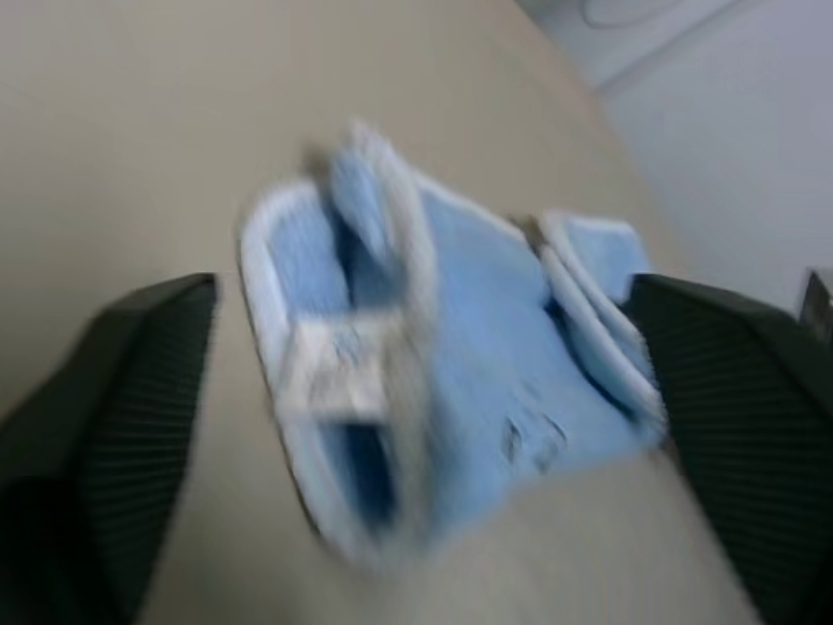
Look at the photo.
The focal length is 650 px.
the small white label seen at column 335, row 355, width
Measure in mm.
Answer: 23mm
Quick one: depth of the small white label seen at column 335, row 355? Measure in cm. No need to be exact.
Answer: About 15cm from the camera.
